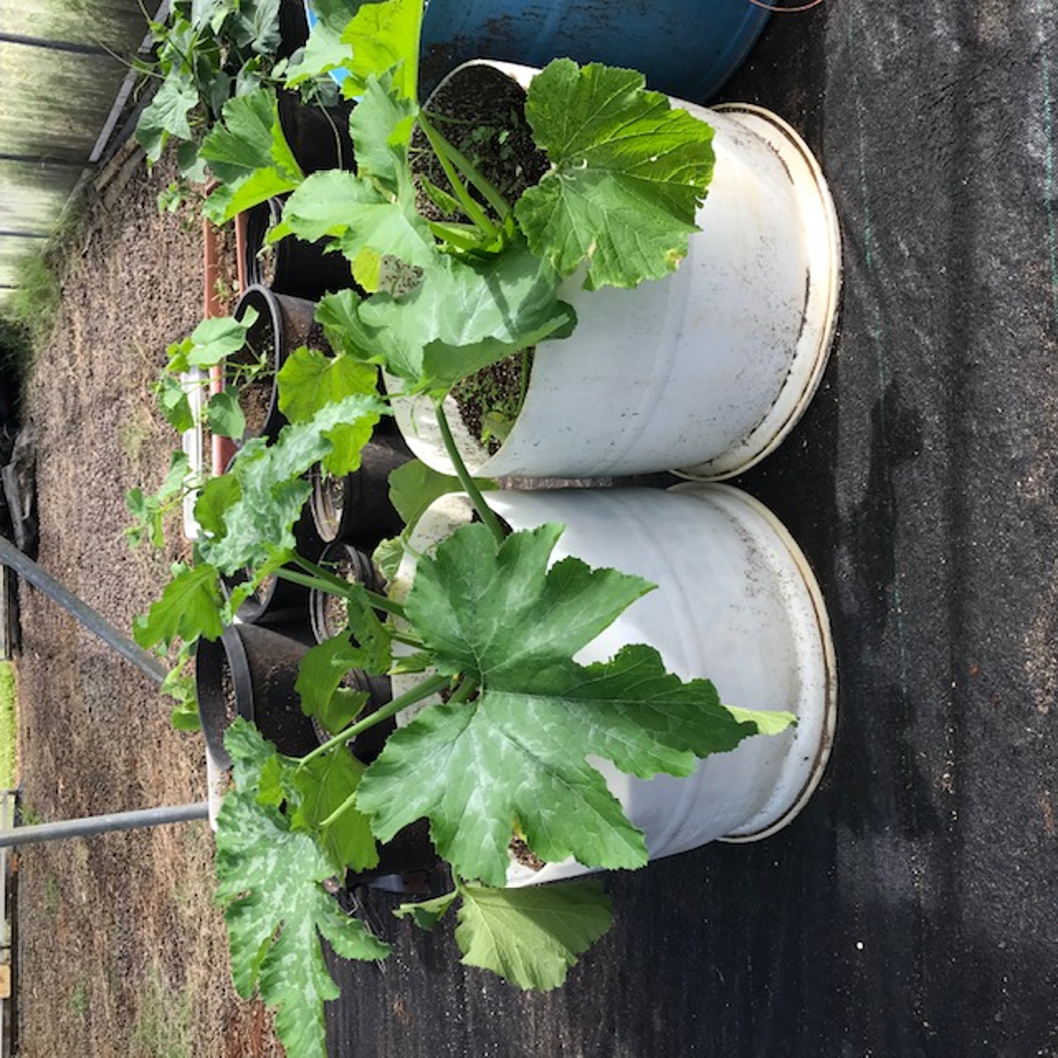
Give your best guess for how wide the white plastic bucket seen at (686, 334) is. roughly 0.62 metres
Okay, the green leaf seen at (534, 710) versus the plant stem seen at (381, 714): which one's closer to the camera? the green leaf
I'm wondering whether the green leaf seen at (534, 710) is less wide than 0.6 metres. yes
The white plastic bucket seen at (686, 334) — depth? roughly 2.16 metres
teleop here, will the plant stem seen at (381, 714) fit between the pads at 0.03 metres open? yes
